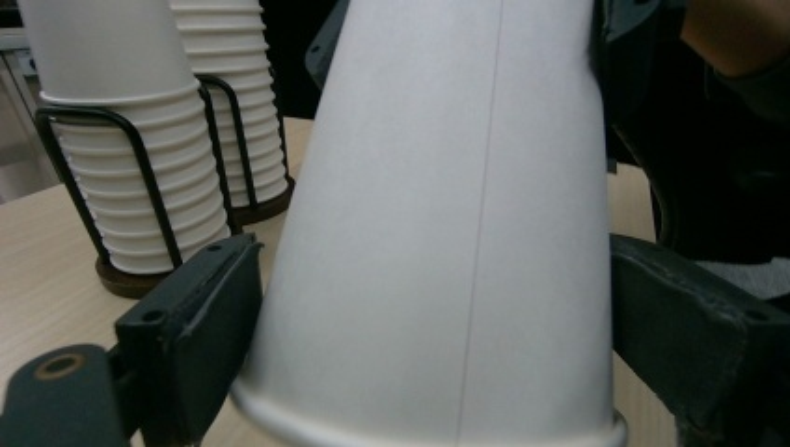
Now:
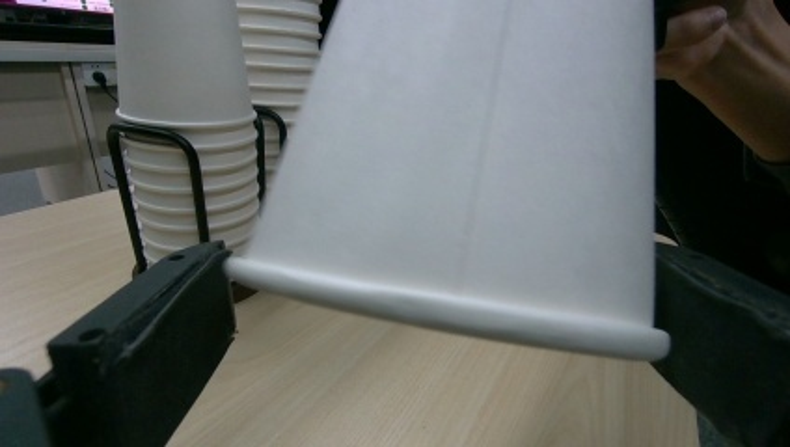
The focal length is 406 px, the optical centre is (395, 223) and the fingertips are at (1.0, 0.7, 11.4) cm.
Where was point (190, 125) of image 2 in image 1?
[126, 101]
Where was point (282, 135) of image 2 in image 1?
[233, 103]
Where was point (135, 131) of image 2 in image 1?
[66, 113]
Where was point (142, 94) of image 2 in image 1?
[66, 71]
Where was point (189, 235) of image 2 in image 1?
[145, 219]
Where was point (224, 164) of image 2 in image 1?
[171, 140]
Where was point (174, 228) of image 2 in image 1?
[128, 213]
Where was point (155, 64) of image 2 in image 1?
[74, 36]
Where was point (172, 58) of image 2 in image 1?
[92, 28]
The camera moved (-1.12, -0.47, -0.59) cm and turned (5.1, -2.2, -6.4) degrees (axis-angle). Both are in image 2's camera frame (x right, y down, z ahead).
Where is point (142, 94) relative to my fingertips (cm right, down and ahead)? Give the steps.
In image 1: (66, 71)
Lens distortion: small
With the camera's turn undone = (66, 71) rotated by (-5.1, 2.2, 6.4) degrees = (116, 82)
Parallax in x = 116 - 142 = -26 px
Pixels from centre = 116 - 395 = -279 px
Depth = (focal length · move right - pixels from centre · move ahead) / parallax = (406 · (-1.12) - (-279) · (-0.59)) / (-26) = (-454.72 - 164.61) / (-26) = -619.33 / (-26) = 23.8 cm
Right of the camera ≈ -15.0 cm
Down from the camera ≈ -7.7 cm
Offset = (right, down, depth) - fingertips = (-15.0, -7.7, 23.8) - (1.0, 0.7, 11.4) = (-16.0, -8.4, 12.4) cm
Between the fingers? no
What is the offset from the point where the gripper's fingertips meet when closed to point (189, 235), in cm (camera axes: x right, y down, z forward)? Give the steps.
In image 1: (145, 219)
Lens distortion: small
With the camera's turn undone = (145, 219) rotated by (-5.1, 2.2, 6.4) degrees = (166, 228)
Parallax in x = 166 - 189 = -23 px
Pixels from centre = 166 - 395 = -229 px
Depth = (focal length · move right - pixels from centre · move ahead) / parallax = (406 · (-1.12) - (-229) · (-0.59)) / (-23) = (-454.72 - 135.11) / (-23) = -589.83 / (-23) = 25.6 cm
Right of the camera = (x - centre x) · depth / focal length = (189 - 395) · 25.6 / 406 = -13.0 cm
Down from the camera = (y - centre y) · depth / focal length = (235 - 223) · 25.6 / 406 = 0.8 cm
Offset = (right, down, depth) - fingertips = (-13.0, 0.8, 25.6) - (1.0, 0.7, 11.4) = (-14.0, 0.1, 14.2) cm
Between the fingers? no
